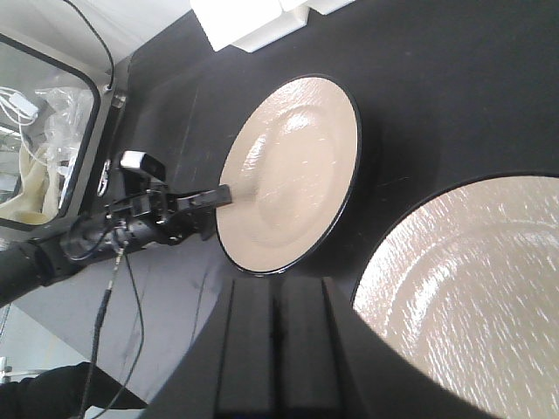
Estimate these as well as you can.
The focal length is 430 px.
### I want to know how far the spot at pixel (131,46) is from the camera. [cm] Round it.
Around 108cm

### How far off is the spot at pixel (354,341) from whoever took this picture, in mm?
Around 84mm

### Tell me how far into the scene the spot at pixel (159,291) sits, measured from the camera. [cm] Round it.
Around 64cm

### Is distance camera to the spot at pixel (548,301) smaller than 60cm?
Yes

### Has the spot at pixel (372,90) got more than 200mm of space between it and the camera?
Yes

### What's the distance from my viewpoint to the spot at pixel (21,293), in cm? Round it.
Around 51cm

